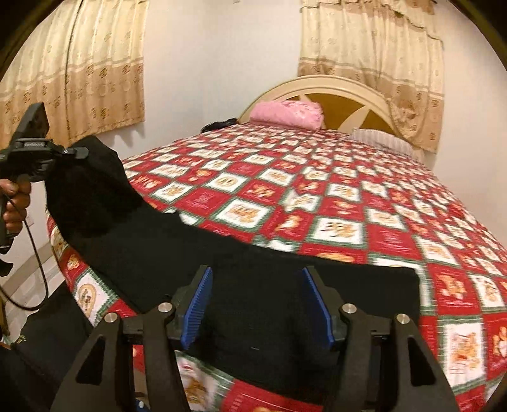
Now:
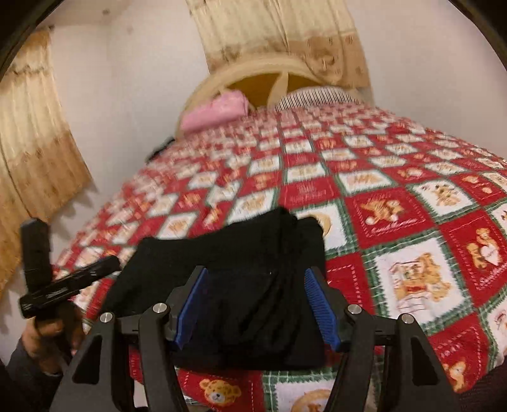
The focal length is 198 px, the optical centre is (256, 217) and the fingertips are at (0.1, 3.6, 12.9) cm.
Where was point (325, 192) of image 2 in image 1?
[411, 250]
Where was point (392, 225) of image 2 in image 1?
[458, 302]
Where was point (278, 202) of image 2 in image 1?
[366, 239]
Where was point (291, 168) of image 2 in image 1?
[371, 208]
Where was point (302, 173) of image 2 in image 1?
[383, 218]
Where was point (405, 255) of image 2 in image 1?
[462, 330]
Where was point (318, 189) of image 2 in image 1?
[403, 244]
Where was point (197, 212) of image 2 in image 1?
[270, 208]
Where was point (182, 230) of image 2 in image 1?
[252, 222]
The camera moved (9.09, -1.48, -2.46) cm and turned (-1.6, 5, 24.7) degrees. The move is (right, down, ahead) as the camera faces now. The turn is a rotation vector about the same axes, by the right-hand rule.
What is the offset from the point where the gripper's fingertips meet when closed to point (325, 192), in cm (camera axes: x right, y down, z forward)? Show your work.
In image 1: (411, 250)
Lens distortion: too large to triangulate
Depth by eye ≈ 24.8 cm
Right of the camera ≈ 9.1 cm
Down from the camera ≈ -3.2 cm
Offset = (right, down, depth) − fingertips = (9.1, -3.2, 24.8) − (0.1, 3.6, 12.9) = (9.0, -6.8, 11.9) cm
If I closed now, would that point be between the fingertips? no
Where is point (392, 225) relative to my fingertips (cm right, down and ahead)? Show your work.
In image 1: (458, 302)
Lens distortion: too large to triangulate
Depth by eye ≈ 16.0 cm
Right of the camera ≈ 13.3 cm
Down from the camera ≈ 0.8 cm
Offset = (right, down, depth) − fingertips = (13.3, 0.8, 16.0) − (0.1, 3.6, 12.9) = (13.2, -2.8, 3.1) cm
If I closed now, would that point be between the fingertips? no
